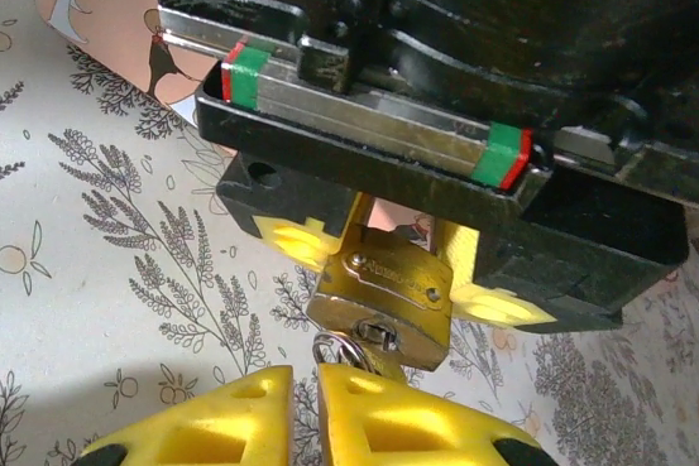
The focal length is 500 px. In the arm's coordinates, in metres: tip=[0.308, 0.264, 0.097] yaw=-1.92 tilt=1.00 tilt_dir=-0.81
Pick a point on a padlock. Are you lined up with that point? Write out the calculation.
Padlock: at (387, 283)
Where the gripper would land if lowered straight down: (154, 402)
Offset right in the image ≈ 0.014 m
Offset up in the image ≈ 0.020 m
Image right, in the arm's axes = (cos(yaw), sin(yaw)) = (cos(-1.92), sin(-1.92)) = (-0.342, -0.940)
Image up, in the arm's axes = (-sin(yaw), cos(yaw)) = (0.940, -0.342)
Move = offset right · image right + offset up · image up = 0.014 · (-0.342, -0.940) + 0.020 · (0.940, -0.342) = (0.014, -0.020) m
Goal = tip + move = (0.308, 0.264) + (0.014, -0.020) = (0.322, 0.244) m
Length of the move = √(0.014² + (-0.020)²) = 0.024 m
Lined up (within 0.02 m)? 0.024 ≥ 0.02, so no
